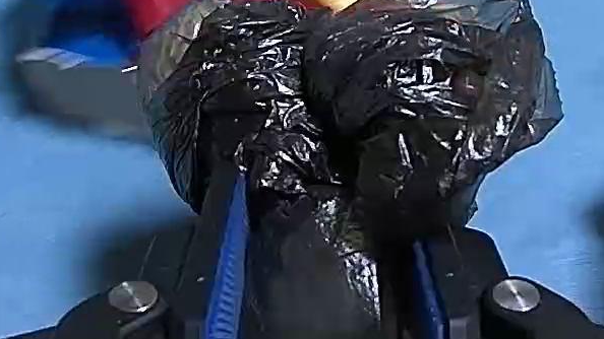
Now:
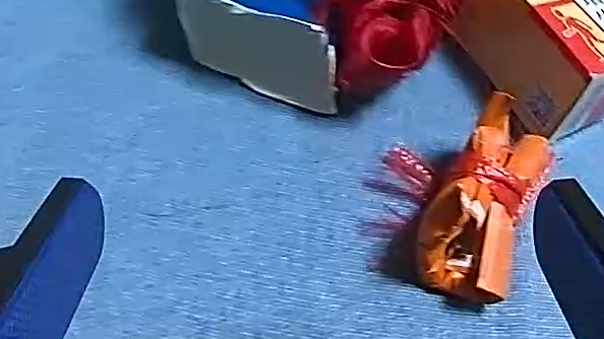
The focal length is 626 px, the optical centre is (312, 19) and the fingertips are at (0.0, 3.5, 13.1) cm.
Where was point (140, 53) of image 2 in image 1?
[15, 112]
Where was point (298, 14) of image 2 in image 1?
[117, 60]
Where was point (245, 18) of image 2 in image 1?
[74, 71]
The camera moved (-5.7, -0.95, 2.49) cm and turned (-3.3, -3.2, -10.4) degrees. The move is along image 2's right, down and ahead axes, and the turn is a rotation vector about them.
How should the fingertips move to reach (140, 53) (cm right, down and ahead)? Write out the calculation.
In image 1: (15, 112)
Lens distortion: too large to triangulate
Depth by eye ≈ 24.4 cm
Right of the camera ≈ -6.9 cm
Down from the camera ≈ 1.3 cm
Offset = (right, down, depth) - fingertips = (-6.9, 1.3, 24.4) - (0.0, 3.5, 13.1) = (-6.9, -2.2, 11.3) cm
Would closing now pinch that exact spot? no
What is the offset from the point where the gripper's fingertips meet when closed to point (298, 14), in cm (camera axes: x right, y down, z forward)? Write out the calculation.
In image 1: (117, 60)
Lens distortion: small
Without the rotation = (117, 60) rotated by (3.3, 3.2, 10.4) degrees = (154, -8)
Disparity in x = 154 - 298 = -144 px
Pixels from centre = 154 - 312 = -158 px
Depth = (focal length × move right - pixels from centre × move ahead) / disparity = (626 × (-5.7) - (-158) × 2.49) / (-144) = (-3568.2 - (-393.42)) / (-144) = -3174.78 / (-144) = 22.0 cm
Right of the camera = (x - centre x) × depth / focal length = (298 - 312) × 22.0 / 626 = -0.5 cm
Down from the camera = (y - centre y) × depth / focal length = (14 - 19) × 22.0 / 626 = -0.2 cm
Offset = (right, down, depth) - fingertips = (-0.5, -0.2, 22.0) - (0.0, 3.5, 13.1) = (-0.5, -3.7, 8.9) cm
Would closing now pinch that exact spot? no
